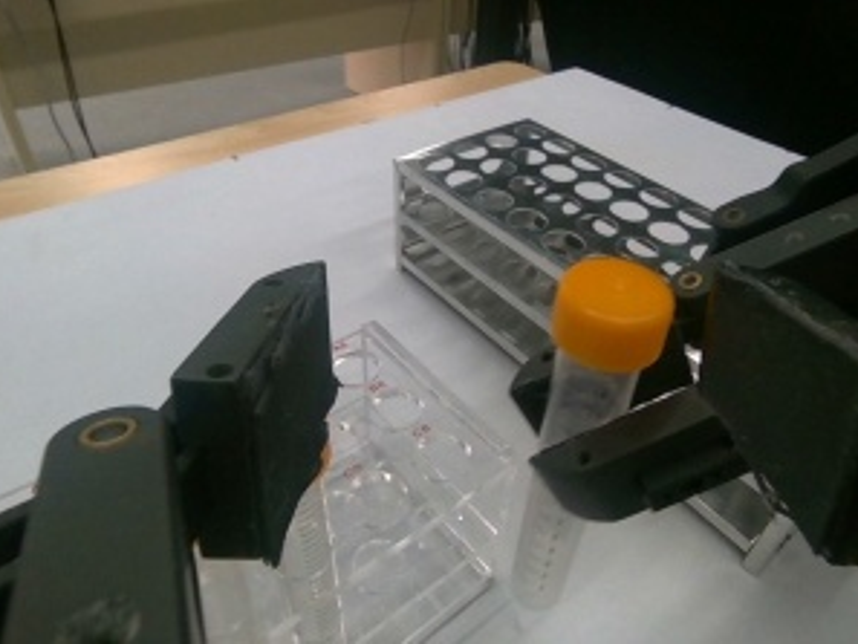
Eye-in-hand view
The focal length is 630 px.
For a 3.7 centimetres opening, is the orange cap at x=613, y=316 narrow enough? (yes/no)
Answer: Yes.
